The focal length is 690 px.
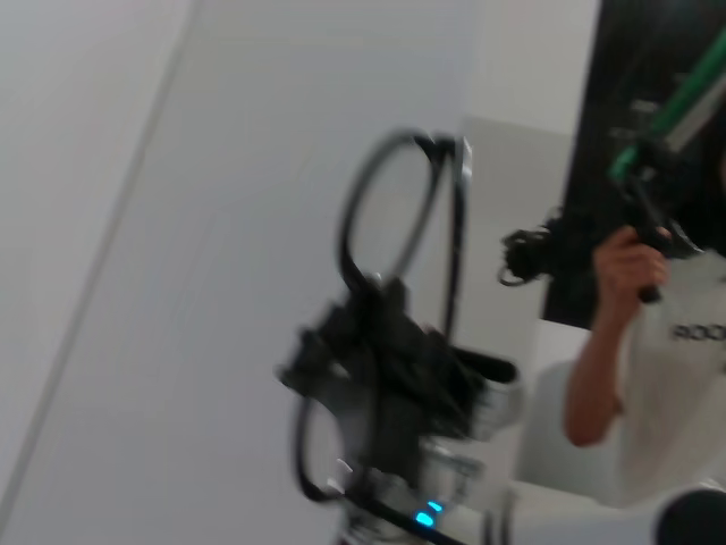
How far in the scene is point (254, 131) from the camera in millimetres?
919

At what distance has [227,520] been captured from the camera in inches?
31.21

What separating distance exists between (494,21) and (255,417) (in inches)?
67.38

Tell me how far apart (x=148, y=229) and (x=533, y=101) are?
1.499m

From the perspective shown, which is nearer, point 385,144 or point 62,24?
point 62,24

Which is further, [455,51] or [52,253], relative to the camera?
[455,51]

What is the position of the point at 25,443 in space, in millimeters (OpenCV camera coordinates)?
(-372, 189, 787)

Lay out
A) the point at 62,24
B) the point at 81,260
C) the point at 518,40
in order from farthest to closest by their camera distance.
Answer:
the point at 518,40 > the point at 81,260 > the point at 62,24

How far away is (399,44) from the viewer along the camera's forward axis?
3.159 feet

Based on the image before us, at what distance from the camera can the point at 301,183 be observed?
0.907 metres

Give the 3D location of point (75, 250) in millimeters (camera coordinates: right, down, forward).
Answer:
(-321, -29, 799)

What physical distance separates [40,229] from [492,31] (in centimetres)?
174.2

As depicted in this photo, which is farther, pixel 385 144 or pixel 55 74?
pixel 385 144

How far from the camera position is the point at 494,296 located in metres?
1.908

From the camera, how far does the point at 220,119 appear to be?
92.0 cm

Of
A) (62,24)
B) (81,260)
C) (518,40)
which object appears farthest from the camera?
(518,40)

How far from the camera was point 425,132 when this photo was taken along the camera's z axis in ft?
3.070

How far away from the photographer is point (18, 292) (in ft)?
2.321

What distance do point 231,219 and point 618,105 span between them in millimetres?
4703

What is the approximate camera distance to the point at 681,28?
4.118 m

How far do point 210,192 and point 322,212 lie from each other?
147mm

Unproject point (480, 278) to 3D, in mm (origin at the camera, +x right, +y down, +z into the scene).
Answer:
(348, 8, 1922)

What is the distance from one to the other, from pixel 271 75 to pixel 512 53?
53.93 inches
